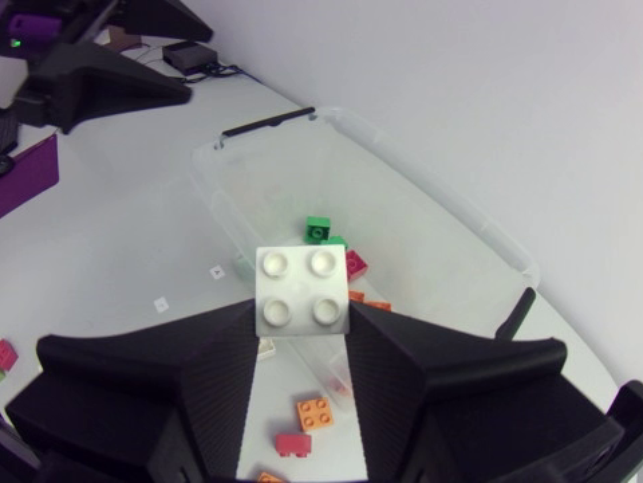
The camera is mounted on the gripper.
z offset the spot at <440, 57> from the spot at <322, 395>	9.1 cm
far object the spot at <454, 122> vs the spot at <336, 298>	the spot at <454, 122>
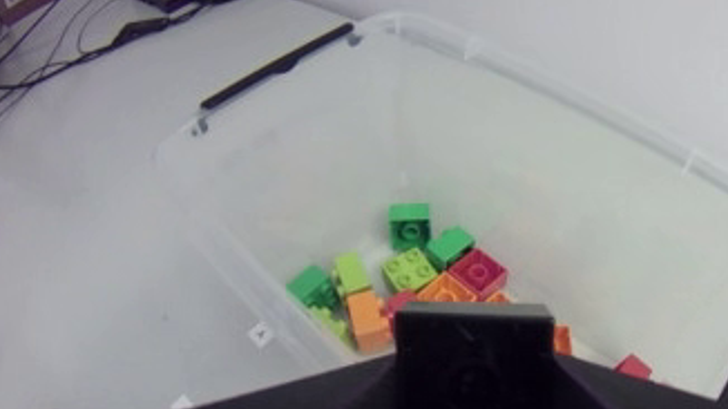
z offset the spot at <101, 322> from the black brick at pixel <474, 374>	31.5 cm
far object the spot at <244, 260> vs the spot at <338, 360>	the spot at <244, 260>
